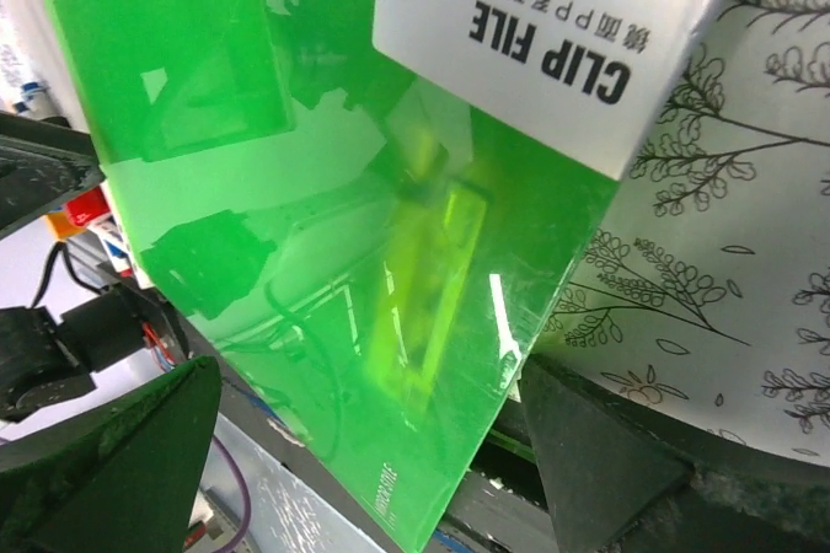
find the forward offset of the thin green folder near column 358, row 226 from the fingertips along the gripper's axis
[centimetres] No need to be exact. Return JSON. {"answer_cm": 3}
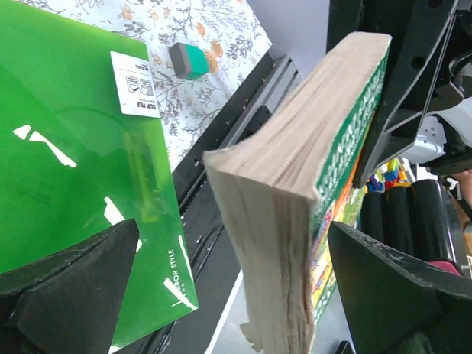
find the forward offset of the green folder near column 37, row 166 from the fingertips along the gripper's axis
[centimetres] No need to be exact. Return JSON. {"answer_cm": 11}
